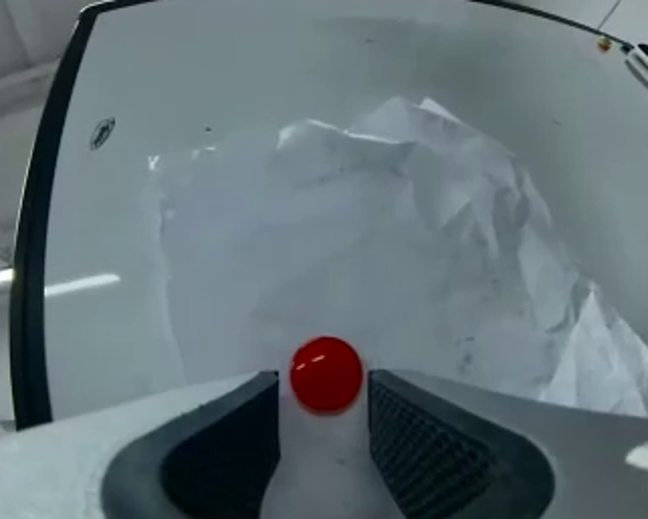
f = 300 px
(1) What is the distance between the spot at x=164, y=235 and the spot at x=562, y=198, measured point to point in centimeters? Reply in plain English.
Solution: I get 27.1 centimetres.
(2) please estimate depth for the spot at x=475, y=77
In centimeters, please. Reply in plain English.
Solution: Close to 23.9 centimetres.
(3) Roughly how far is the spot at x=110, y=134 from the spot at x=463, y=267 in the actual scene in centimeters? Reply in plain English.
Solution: ~23.3 centimetres
